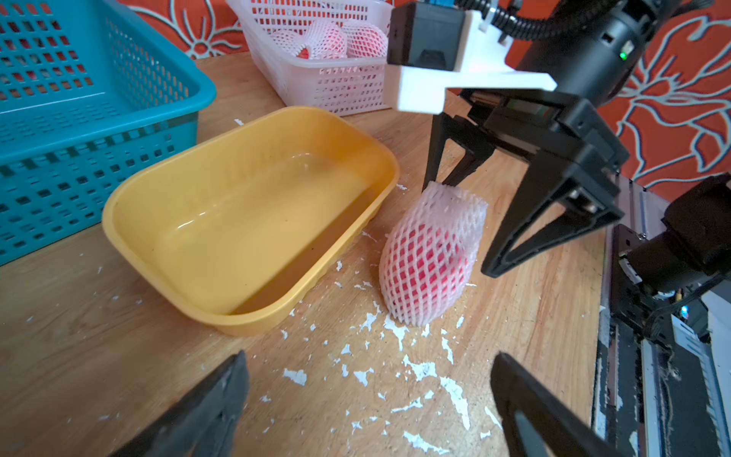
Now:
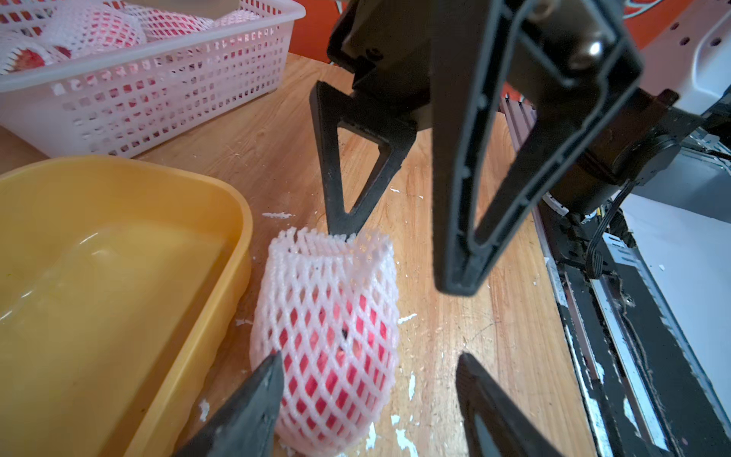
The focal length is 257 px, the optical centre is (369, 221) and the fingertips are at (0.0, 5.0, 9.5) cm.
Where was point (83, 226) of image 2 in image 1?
[302, 147]
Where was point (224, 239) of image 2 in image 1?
[368, 185]
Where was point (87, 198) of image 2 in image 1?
[312, 132]
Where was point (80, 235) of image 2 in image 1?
[299, 151]
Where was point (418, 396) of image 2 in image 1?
[462, 329]
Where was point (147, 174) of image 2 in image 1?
[347, 129]
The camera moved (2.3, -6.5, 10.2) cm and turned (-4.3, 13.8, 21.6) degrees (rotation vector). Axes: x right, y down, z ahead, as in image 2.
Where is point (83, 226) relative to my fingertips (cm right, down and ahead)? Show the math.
Same point in image 1: (302, 147)
Lens distortion: small
Without the rotation = (302, 147) rotated by (4.3, -13.8, -21.6) degrees = (198, 163)
Parallax in x = 198 - 83 = 115 px
Pixels from centre = 198 - 369 = -171 px
Depth = (focal length * move right - pixels from centre * move ahead) / parallax = (257 * 2.3 - (-171) * 10.2) / 115 = (591.1 - (-1744.2)) / 115 = 2335.3 / 115 = 20.3 cm
Right of the camera = (x - centre x) * depth / focal length = (83 - 369) * 20.3 / 257 = -22.6 cm
Down from the camera = (y - centre y) * depth / focal length = (226 - 221) * 20.3 / 257 = 0.4 cm
From the fingertips = (right, down, depth) - fingertips = (-22.6, 0.4, 20.3) - (0.0, 5.0, 9.5) = (-22.6, -4.6, 10.8) cm
Between the fingers? no
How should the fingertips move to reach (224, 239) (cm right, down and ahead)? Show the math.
Same point in image 1: (368, 185)
Lens distortion: small
Without the rotation = (368, 185) rotated by (4.3, -13.8, -21.6) degrees = (288, 179)
Parallax in x = 288 - 224 = 64 px
Pixels from centre = 288 - 369 = -81 px
Depth = (focal length * move right - pixels from centre * move ahead) / parallax = (257 * 2.3 - (-81) * 10.2) / 64 = (591.1 - (-826.2)) / 64 = 1417.3 / 64 = 22.1 cm
Right of the camera ~ -12.6 cm
Down from the camera ~ 1.5 cm
From the fingertips = (right, down, depth) - fingertips = (-12.6, 1.5, 22.1) - (0.0, 5.0, 9.5) = (-12.6, -3.5, 12.6) cm
Between the fingers? no
